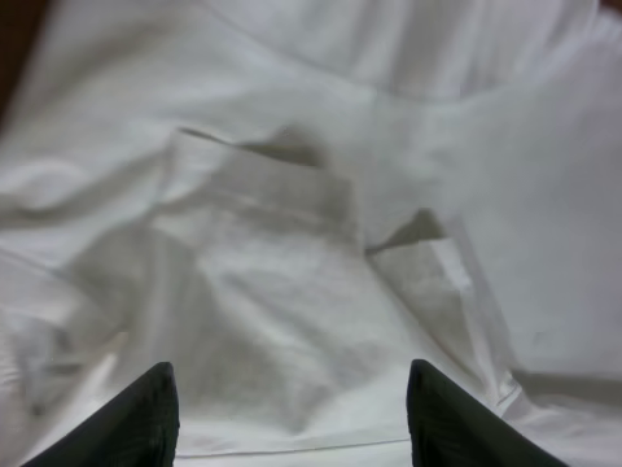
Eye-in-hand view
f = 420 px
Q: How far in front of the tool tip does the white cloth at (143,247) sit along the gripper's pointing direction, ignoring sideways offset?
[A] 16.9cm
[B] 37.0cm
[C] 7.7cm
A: C
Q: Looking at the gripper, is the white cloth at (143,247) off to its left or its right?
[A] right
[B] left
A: B
